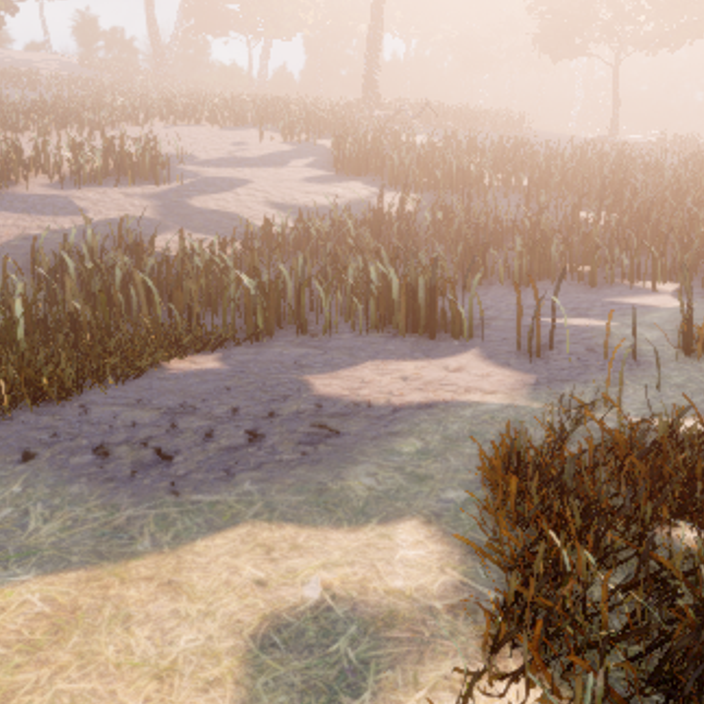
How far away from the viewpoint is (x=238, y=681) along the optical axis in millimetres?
3602

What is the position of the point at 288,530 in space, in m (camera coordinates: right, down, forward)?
(-0.44, 1.23, 4.97)

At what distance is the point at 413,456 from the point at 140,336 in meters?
4.97

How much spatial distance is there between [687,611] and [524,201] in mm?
18375

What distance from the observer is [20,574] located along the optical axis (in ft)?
14.9

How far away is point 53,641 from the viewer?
3.90m

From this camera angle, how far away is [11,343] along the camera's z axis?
897 cm

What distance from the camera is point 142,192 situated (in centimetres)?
1921

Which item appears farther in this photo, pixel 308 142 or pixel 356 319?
pixel 308 142

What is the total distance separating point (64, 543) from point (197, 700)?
1.89 meters

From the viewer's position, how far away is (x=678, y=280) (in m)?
14.3

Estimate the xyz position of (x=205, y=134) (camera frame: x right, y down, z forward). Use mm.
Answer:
(-6538, -9856, 30805)

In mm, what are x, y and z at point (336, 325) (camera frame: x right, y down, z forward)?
(-226, -430, 10632)

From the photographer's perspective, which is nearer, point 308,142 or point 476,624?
point 476,624

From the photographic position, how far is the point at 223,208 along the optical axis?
1857 centimetres

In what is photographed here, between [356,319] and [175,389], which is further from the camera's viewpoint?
[356,319]

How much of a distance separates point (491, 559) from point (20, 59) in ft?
257

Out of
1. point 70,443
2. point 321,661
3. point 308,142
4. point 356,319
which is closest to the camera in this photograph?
point 321,661

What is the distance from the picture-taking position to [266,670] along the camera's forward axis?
145 inches

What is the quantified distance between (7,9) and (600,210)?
38740 millimetres

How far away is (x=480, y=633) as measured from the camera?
154 inches

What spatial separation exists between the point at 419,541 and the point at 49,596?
2327 millimetres

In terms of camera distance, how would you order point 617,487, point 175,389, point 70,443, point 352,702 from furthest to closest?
1. point 175,389
2. point 70,443
3. point 617,487
4. point 352,702
